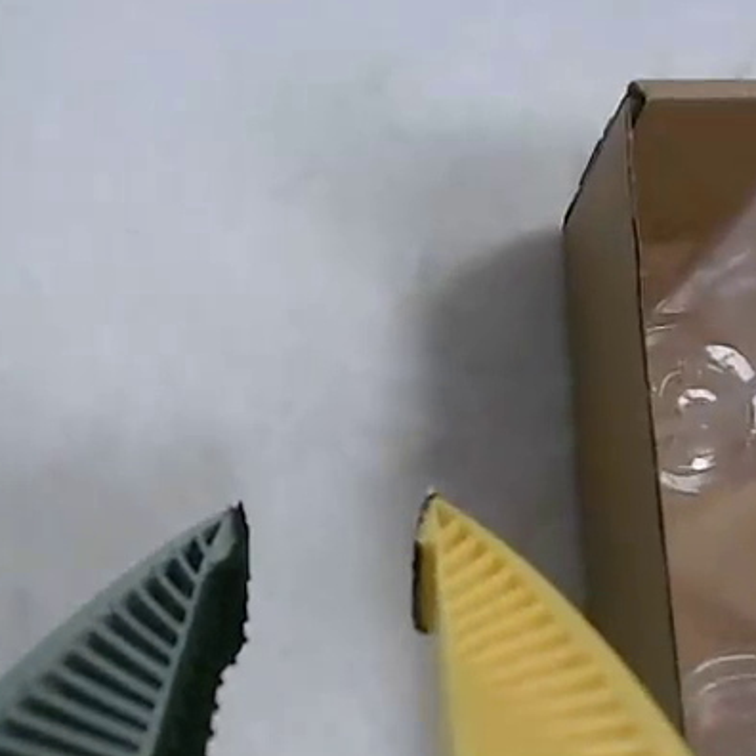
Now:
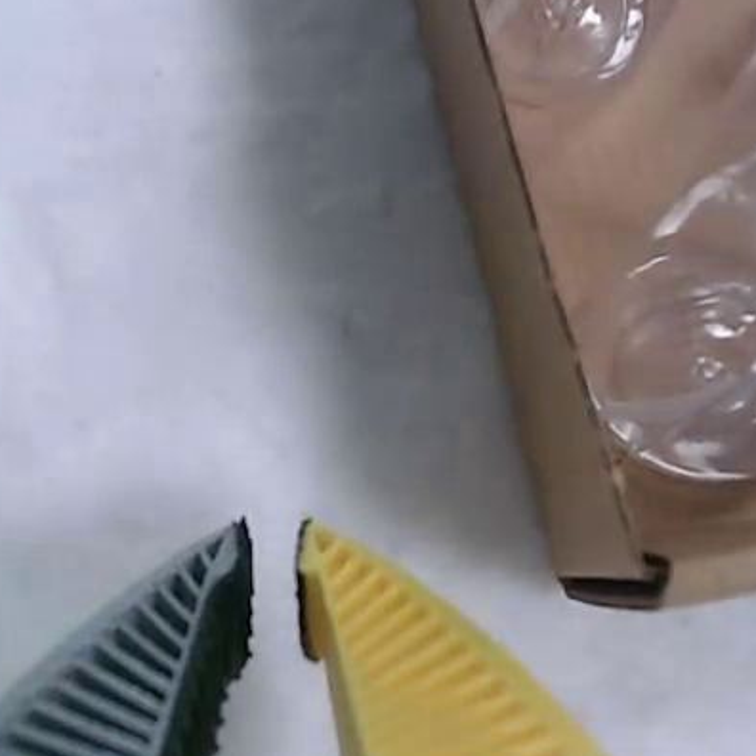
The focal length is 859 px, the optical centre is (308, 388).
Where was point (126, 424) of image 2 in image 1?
[256, 679]
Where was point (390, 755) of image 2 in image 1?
moved
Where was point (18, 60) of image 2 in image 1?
[217, 328]
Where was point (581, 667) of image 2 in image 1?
out of view
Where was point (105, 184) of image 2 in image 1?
[273, 453]
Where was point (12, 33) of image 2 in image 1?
[216, 304]
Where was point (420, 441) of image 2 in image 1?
out of view
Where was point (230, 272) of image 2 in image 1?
[368, 555]
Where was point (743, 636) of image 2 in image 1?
out of view
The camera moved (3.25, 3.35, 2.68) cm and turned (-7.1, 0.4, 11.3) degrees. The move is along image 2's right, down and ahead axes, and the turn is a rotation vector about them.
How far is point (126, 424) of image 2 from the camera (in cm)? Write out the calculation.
Match in image 1: (256, 679)
Lens distortion: small
With the camera's turn undone = (256, 679) rotated by (7.1, -0.4, -11.3) degrees = (298, 570)
Shift in x = 298 - 126 = 172 px
Pixels from centre = 298 - 308 = -10 px
Depth = (focal length * move right - pixels from centre * move ahead) / shift = (859 * 3.25 - (-10) * 2.68) / 172 = (2791.75 - (-26.8)) / 172 = 2818.55 / 172 = 16.4 cm
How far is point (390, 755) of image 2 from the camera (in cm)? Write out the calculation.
Match in image 1: it moved, so can't triangulate
Estimated depth ~ 8.9 cm
